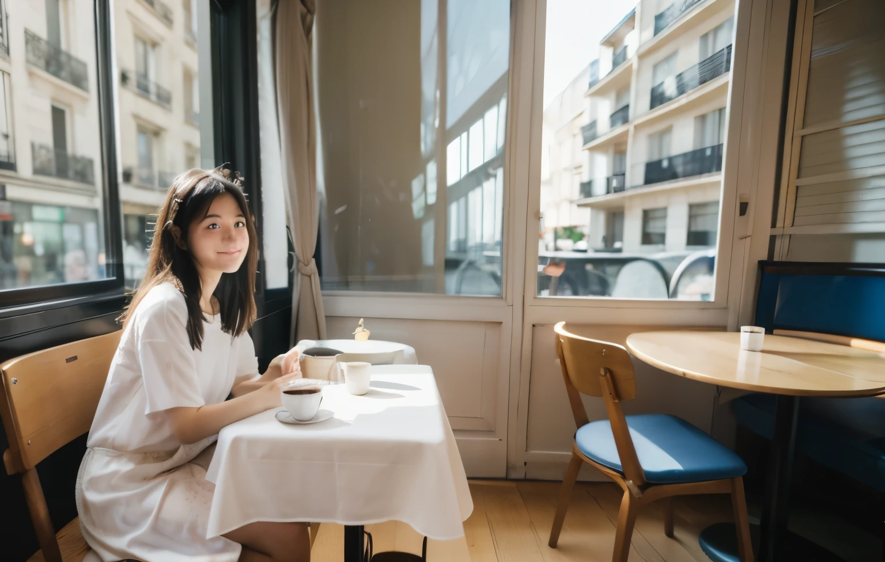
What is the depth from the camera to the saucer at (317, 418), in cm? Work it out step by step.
Opposite edges: (275, 417), (333, 415)
Physical size across the line of sight ≈ 11.9 cm
Size in the image = √((333 - 275)² + (417 - 415)²) = 58 px
Focal length ≈ 460 px
Distance from the camera = focal length · physical size / size in the image = 460 · 11.9 / 58 = 94.4 cm
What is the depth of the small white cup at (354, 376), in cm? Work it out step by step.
Opposite edges: (356, 361), (356, 395)
Physical size across the line of sight ≈ 8.0 cm
Size in the image = 395 - 361 = 34 px
Distance from the camera = focal length · physical size / size in the image = 460 · 8.0 / 34 = 108.2 cm
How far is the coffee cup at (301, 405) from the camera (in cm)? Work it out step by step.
Opposite edges: (281, 398), (321, 398)
Physical size across the line of sight ≈ 8.0 cm
Size in the image = 321 - 281 = 40 px
Distance from the camera = focal length · physical size / size in the image = 460 · 8.0 / 40 = 92.0 cm
